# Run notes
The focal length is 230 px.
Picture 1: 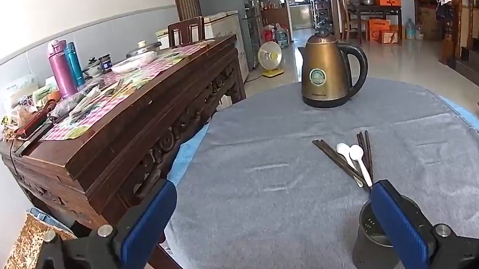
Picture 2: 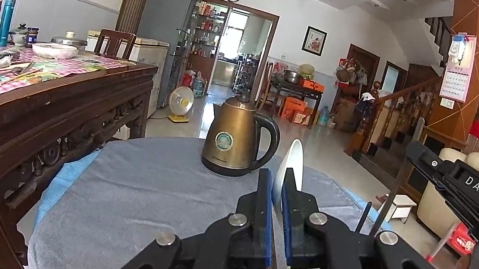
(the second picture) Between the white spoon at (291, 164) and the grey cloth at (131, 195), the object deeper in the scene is the grey cloth.
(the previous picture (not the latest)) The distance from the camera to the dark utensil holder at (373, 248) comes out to 212 millimeters.
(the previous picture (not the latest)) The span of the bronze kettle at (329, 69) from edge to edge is 225 millimeters.
